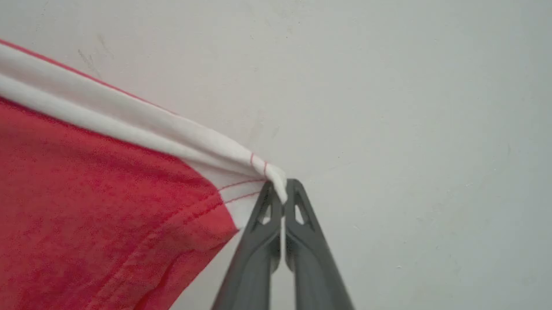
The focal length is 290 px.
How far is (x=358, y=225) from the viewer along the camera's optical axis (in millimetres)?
274

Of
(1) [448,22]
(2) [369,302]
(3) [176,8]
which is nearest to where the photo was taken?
(1) [448,22]

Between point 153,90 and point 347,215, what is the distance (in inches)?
8.68

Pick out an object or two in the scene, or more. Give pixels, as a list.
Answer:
- white band (90,111)

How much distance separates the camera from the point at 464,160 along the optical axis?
0.808 ft

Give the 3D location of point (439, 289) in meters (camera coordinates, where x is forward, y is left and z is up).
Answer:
(0.276, -0.169, -0.139)

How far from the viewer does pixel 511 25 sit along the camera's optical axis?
22.0 cm

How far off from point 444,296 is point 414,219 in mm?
96

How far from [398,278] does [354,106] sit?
0.599 ft

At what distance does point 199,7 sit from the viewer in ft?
0.83

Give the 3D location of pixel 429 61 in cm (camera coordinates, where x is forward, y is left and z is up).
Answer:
(23.5, -12.7, 7.8)

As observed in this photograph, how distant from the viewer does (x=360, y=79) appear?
24.6 centimetres

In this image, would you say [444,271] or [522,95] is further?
[444,271]

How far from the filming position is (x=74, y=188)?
0.20 m

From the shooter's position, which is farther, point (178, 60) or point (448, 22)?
point (178, 60)

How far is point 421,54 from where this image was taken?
23.4cm

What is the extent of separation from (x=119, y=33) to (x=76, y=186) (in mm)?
148

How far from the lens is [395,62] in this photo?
23.9 centimetres
